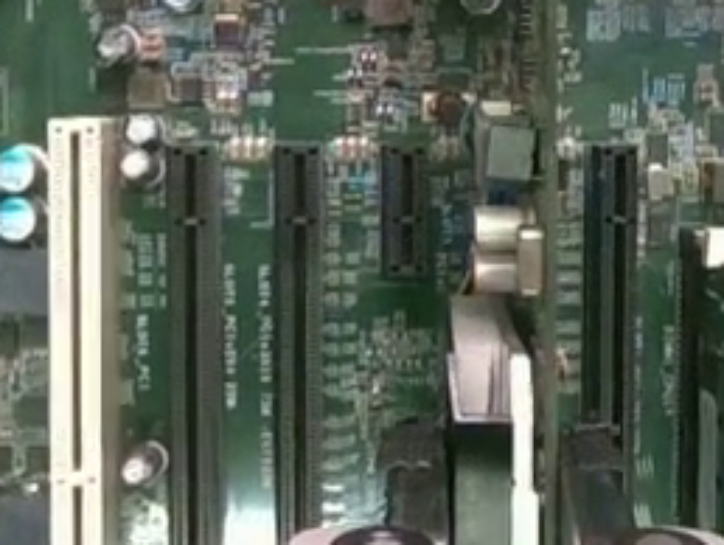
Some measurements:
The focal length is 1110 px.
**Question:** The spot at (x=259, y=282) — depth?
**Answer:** About 22.2 centimeters.

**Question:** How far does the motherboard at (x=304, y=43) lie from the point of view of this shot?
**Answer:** Around 21.5 centimeters.

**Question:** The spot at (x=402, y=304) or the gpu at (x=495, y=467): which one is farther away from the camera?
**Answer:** I'd go with the spot at (x=402, y=304).

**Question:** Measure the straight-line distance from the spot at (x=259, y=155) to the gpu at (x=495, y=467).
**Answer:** Just about 9.8 centimeters.

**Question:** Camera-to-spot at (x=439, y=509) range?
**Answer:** It's about 12.4 centimeters away.

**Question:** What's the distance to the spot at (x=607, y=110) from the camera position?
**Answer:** 21.7 centimeters, roughly.

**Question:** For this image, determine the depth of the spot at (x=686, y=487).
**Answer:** 22.5 centimeters, roughly.

